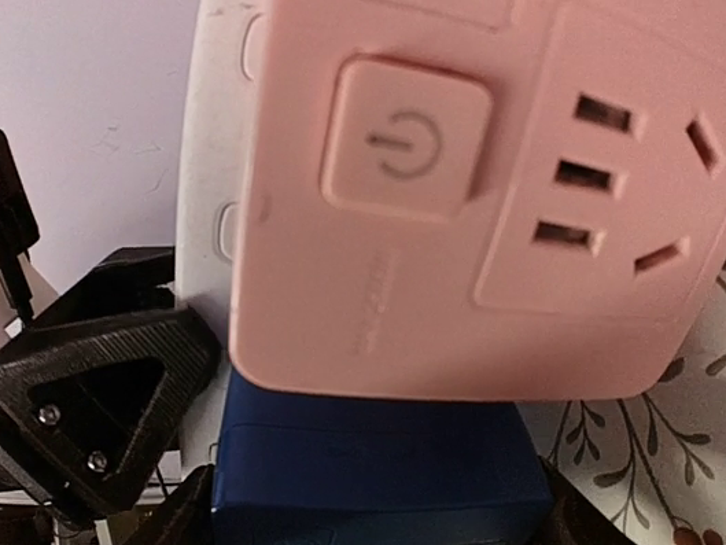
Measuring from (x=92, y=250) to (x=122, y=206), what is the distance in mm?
81

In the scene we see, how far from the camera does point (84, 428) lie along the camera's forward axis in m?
0.122

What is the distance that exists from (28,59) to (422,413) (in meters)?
0.757

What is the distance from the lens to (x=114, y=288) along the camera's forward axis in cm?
16.6

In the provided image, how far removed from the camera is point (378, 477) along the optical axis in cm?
7.3

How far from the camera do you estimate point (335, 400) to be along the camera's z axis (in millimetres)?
85

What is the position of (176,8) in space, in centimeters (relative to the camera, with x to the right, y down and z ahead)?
(-29.0, -40.3, 60.4)

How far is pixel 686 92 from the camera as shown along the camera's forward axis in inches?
1.67

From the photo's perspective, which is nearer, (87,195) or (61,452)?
(61,452)

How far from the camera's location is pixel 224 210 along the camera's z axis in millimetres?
99

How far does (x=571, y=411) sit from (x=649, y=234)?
79mm

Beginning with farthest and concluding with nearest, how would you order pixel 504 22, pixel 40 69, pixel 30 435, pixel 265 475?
pixel 40 69, pixel 30 435, pixel 265 475, pixel 504 22

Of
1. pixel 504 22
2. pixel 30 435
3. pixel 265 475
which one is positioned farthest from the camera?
pixel 30 435

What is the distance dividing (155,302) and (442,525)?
0.141 m

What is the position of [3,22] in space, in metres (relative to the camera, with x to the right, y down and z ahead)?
(-0.553, -0.373, 0.495)

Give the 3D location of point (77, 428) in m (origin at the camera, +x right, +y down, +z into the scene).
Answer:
(-0.088, 0.049, 0.121)

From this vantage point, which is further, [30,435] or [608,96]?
[30,435]

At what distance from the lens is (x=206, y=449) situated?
0.432 ft

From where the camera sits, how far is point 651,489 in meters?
0.088

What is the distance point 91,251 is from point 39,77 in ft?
0.918

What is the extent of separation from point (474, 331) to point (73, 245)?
0.707 metres

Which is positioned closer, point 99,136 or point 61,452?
point 61,452

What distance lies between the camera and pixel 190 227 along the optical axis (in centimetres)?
10.1
